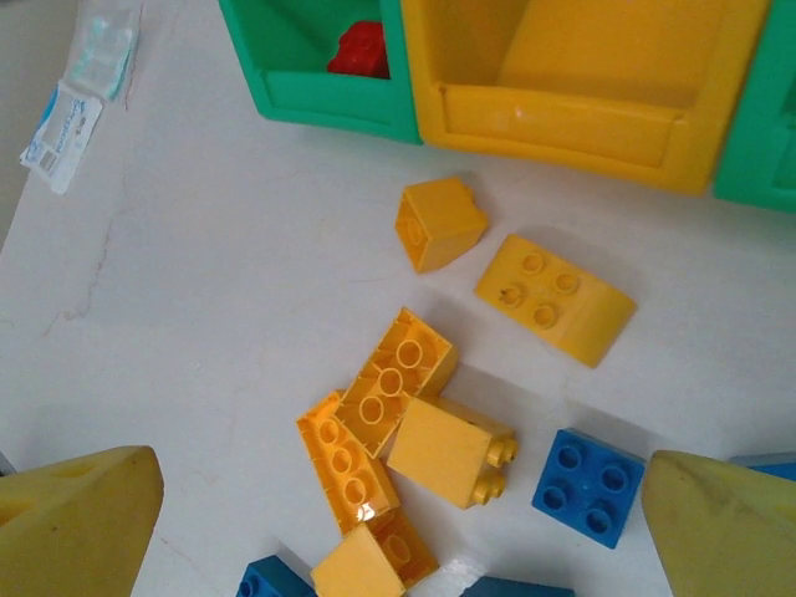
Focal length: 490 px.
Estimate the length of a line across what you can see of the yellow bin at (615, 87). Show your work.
True span: about 11.9 cm
Edge pixels: (414, 97), (736, 97)
Span in the image = 736 - 414 = 322 px
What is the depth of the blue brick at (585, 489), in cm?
18.0
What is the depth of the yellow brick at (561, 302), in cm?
20.1
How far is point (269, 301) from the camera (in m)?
0.30
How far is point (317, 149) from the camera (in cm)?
30.6
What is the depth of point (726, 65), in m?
0.14
